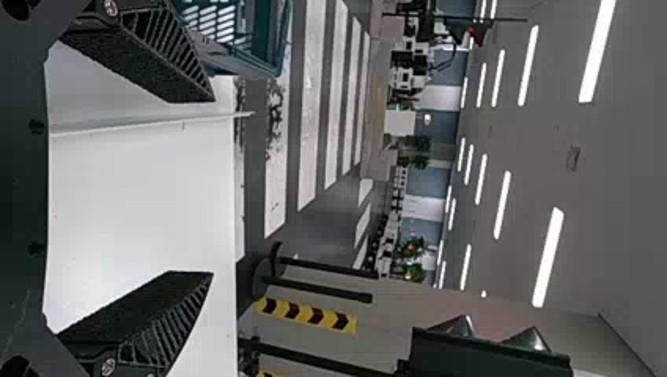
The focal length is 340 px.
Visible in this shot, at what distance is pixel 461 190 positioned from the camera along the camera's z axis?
10995 millimetres

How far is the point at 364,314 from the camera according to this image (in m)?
2.64

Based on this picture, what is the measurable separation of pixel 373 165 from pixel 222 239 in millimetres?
6311

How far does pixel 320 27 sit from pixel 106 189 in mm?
3310

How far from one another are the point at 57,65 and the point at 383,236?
10716 millimetres

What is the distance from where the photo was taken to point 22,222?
0.400 feet

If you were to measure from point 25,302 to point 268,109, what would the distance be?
2432 mm

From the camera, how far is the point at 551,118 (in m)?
4.34

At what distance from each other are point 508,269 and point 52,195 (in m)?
5.87

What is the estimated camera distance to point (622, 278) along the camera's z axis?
2553 mm

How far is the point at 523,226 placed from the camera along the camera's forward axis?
193.43 inches

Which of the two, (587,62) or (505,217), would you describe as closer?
(587,62)

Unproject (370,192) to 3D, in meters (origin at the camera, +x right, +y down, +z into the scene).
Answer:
(0.917, 0.138, 8.551)

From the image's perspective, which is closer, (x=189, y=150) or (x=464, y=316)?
(x=189, y=150)

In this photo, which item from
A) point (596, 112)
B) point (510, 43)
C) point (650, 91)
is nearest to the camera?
point (650, 91)

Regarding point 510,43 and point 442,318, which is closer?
point 442,318

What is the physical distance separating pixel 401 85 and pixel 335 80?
5.14 metres

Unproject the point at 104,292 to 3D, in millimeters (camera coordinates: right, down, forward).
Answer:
(-275, 128, 406)

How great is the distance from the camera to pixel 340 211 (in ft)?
17.49

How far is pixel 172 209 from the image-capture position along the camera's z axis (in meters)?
0.50

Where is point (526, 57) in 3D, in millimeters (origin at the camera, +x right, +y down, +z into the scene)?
(3308, -2235, 5820)

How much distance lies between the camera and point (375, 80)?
672.3cm

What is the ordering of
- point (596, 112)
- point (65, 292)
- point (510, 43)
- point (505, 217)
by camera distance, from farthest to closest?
1. point (510, 43)
2. point (505, 217)
3. point (596, 112)
4. point (65, 292)
